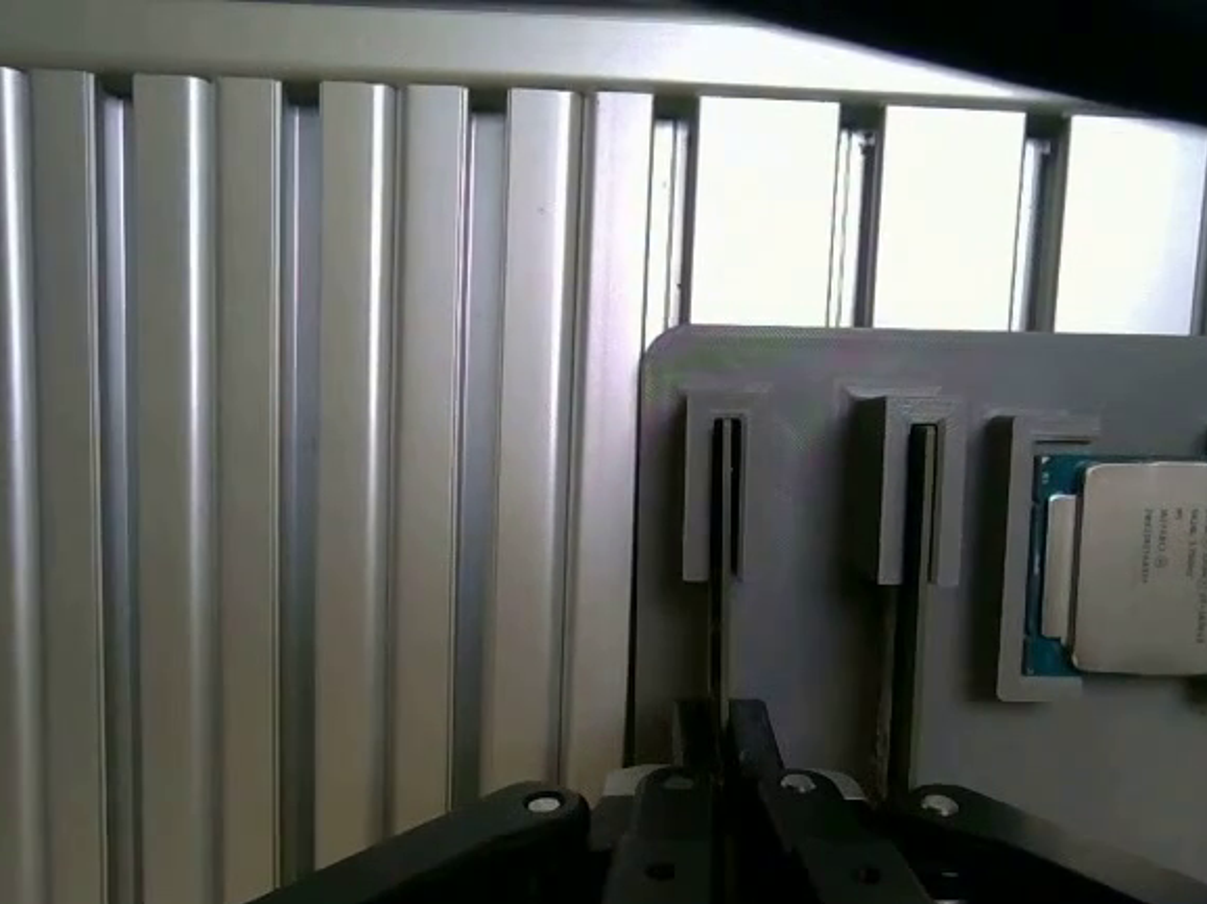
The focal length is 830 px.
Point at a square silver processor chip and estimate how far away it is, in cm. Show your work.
Location: (1174, 533)
Edges: (1165, 674), (1179, 461)
Size in pixels = √((1179 − 1165)² + (674 − 461)²) = 213 px
Physical size ≈ 4.3 cm
Depth = focal length × physical size / size in pixels = 830 × 4.3 / 213 = 16.8 cm
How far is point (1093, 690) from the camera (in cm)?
18.0
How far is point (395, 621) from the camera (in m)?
0.185
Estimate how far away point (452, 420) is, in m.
0.182
